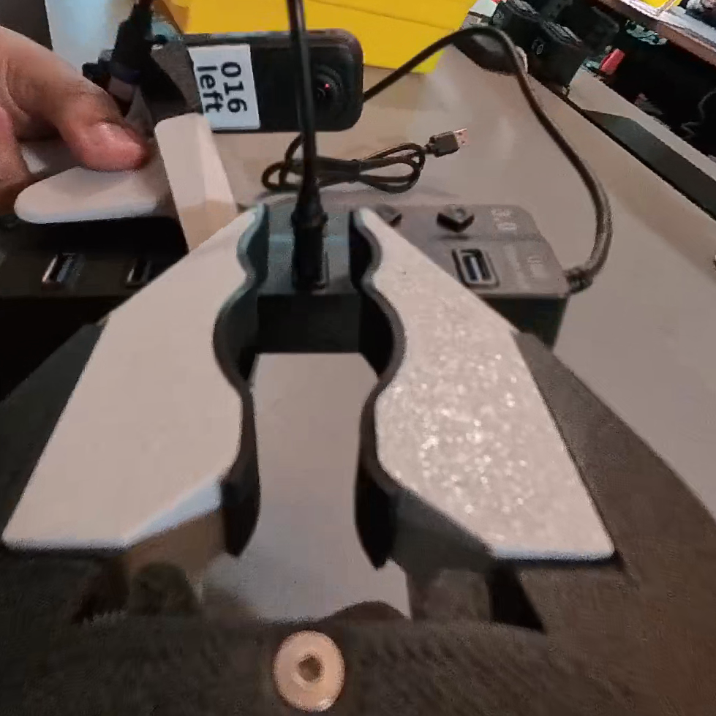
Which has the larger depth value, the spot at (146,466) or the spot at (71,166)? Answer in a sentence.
Comparing the spot at (146,466) with the spot at (71,166), the object at greater depth is the spot at (71,166).
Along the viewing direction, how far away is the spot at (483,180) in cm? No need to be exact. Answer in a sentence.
From the viewpoint of this photo, the spot at (483,180) is 46 centimeters away.
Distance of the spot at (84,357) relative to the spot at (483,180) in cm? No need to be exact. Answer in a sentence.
The distance separating the spot at (483,180) and the spot at (84,357) is roughly 42 centimeters.
